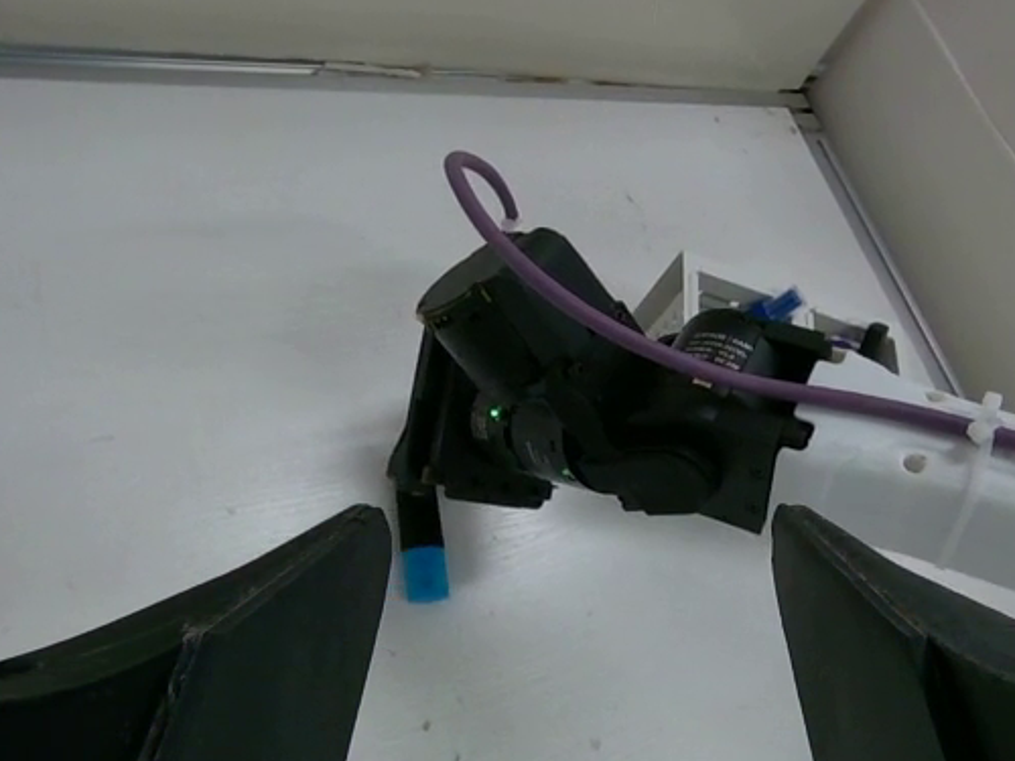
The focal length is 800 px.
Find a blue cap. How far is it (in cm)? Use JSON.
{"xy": [425, 563], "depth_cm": 48.0}
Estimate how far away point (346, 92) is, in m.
0.643
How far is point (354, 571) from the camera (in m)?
0.130
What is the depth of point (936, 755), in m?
0.076
